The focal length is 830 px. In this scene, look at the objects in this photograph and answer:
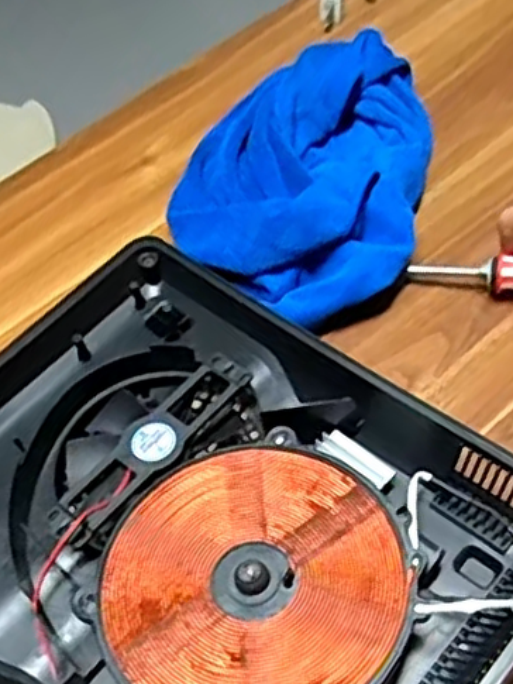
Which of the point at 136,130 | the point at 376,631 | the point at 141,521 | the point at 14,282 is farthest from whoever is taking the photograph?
the point at 136,130

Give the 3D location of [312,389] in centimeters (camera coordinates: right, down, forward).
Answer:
(3.3, 2.9, 48.5)

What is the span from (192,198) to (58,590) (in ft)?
1.021

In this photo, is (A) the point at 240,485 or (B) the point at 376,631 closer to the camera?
(B) the point at 376,631

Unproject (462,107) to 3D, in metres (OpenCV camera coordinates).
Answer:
(0.167, -0.184, 0.693)

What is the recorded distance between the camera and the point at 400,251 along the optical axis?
561 mm

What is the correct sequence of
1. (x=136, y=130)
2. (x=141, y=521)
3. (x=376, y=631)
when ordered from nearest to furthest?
(x=376, y=631)
(x=141, y=521)
(x=136, y=130)

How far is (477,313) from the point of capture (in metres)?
0.556

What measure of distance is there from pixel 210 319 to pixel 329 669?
0.247 metres

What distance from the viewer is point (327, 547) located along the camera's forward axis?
1.337ft

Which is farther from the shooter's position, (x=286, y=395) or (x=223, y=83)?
(x=223, y=83)

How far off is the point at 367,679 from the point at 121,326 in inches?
11.17

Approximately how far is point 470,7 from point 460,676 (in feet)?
1.960

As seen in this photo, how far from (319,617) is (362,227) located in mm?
275

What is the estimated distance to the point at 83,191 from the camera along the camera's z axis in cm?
68.4

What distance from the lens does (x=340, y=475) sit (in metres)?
0.432

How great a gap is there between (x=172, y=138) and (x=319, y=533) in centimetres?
40.5

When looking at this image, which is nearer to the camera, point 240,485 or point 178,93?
point 240,485

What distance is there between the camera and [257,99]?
2.202ft

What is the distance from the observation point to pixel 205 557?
0.412m

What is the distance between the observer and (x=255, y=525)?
16.52 inches

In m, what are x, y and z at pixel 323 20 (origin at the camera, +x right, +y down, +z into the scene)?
(0.061, -0.277, 0.782)

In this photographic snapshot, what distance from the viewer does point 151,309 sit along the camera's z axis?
1.826 feet
